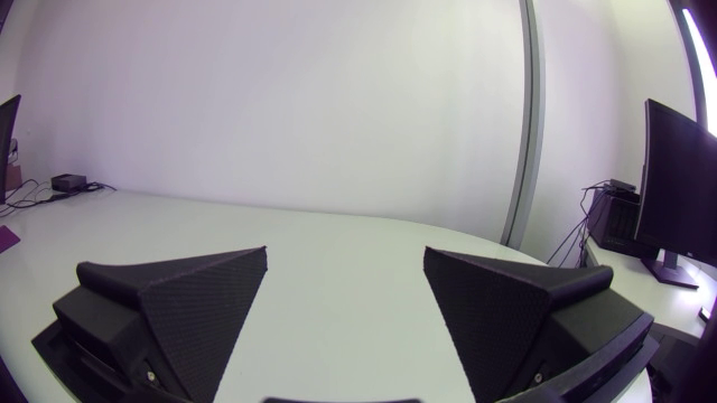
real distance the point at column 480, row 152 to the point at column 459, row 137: 100 millimetres
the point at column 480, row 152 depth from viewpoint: 805 millimetres
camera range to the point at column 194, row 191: 766 millimetres
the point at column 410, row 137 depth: 779 millimetres
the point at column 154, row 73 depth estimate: 654 millimetres
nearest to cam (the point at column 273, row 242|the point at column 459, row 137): The point at column 273, row 242
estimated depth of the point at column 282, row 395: 187 millimetres
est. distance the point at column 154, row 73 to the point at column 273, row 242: 771 millimetres
